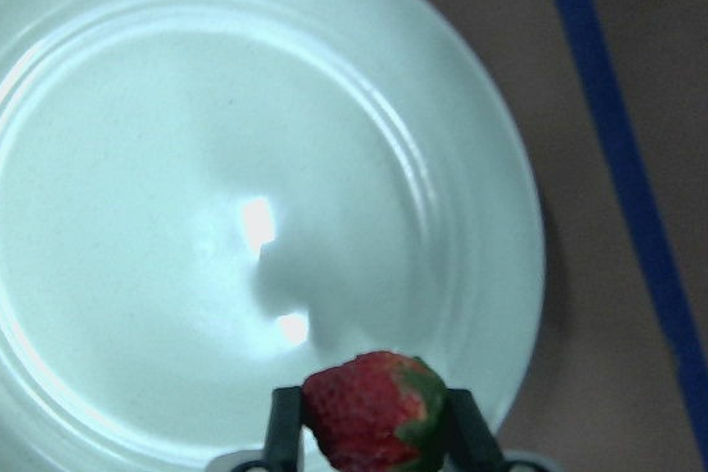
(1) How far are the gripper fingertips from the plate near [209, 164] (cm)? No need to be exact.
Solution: Around 10 cm
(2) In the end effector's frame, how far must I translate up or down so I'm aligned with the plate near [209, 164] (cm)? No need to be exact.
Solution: Up: 8 cm
